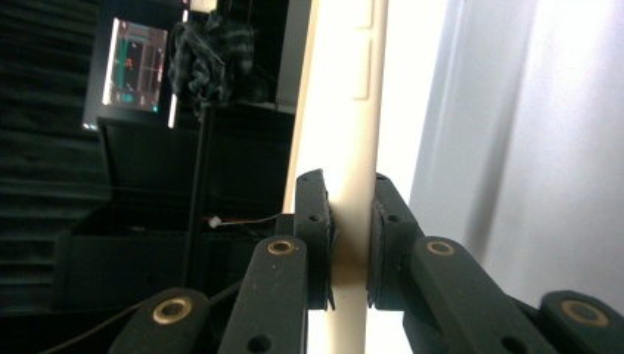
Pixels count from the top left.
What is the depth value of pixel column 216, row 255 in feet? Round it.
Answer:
4 feet
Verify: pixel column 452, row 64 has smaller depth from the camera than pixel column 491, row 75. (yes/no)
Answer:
No
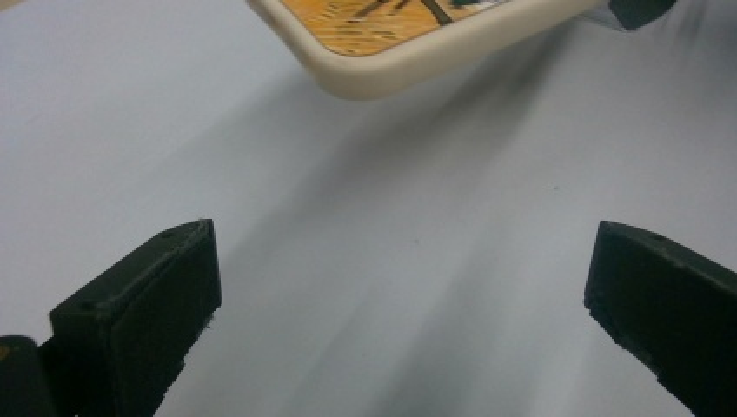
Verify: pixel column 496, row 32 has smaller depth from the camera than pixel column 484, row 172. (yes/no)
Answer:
Yes
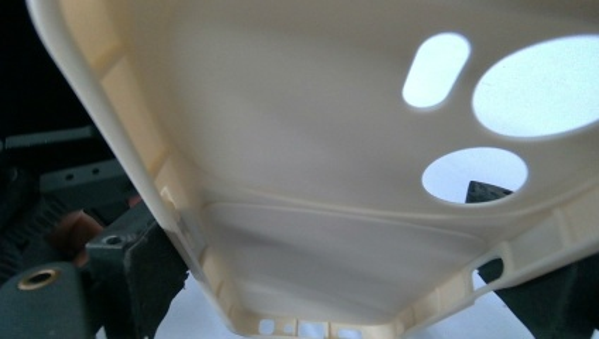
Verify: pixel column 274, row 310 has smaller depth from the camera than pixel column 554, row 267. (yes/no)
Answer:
No
